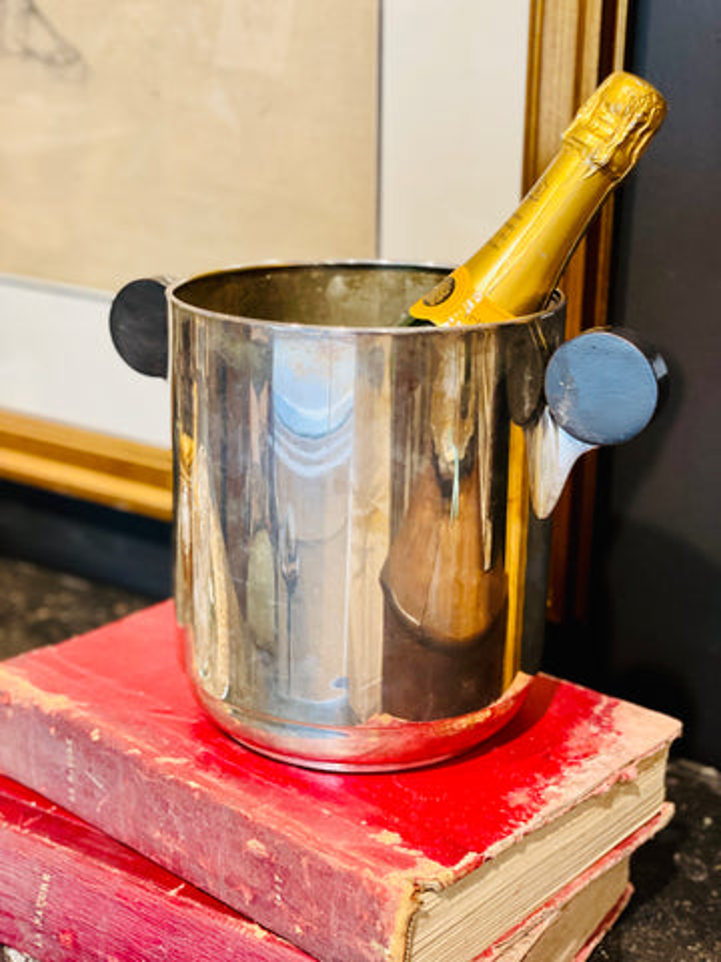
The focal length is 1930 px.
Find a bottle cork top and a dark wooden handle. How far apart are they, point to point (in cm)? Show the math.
Bottle cork top: pixel (617, 123), depth ≈ 84.9 cm
Dark wooden handle: pixel (141, 325), depth ≈ 95.7 cm
Gap in the image plane ≈ 23.6 cm
Depth gap = 95.7 - 84.9 = 10.8 cm
Straight-line distance = √(gap in the image plane² + depth gap²) = √(23.6² + 10.8²) = 26.0 cm
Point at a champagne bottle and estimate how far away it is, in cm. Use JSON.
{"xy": [551, 211], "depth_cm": 88.6}
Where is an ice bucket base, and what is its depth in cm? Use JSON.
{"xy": [367, 736], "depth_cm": 88.6}
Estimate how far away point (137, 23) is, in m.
1.181
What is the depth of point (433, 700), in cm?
88.4
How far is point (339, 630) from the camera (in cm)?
86.9
